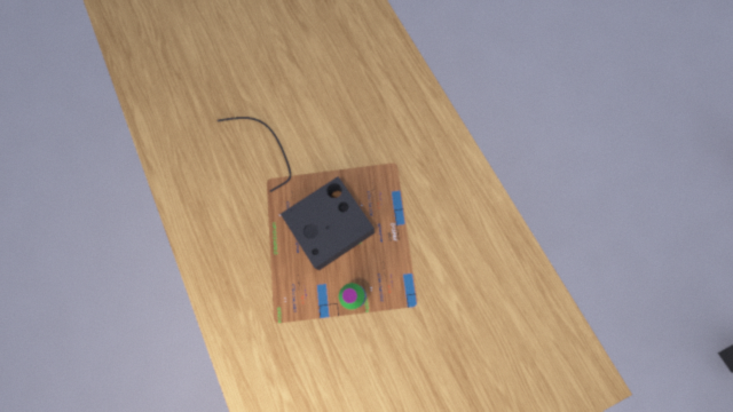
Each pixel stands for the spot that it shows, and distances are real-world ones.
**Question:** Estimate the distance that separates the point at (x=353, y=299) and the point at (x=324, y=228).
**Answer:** Around 20 centimetres

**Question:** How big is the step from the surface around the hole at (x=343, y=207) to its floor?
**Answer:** Around 3 centimetres

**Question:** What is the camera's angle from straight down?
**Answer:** Around 14°

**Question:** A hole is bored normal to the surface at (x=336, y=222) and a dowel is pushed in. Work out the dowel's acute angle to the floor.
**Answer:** Around 90°

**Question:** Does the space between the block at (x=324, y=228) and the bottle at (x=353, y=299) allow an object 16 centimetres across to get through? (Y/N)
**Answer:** N

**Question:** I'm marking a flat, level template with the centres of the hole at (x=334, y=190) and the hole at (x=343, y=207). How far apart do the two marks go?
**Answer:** Around 5 centimetres

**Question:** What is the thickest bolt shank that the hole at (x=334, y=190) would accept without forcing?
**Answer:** Around 4 centimetres

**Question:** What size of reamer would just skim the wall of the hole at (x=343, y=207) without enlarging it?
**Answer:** Around 3 centimetres

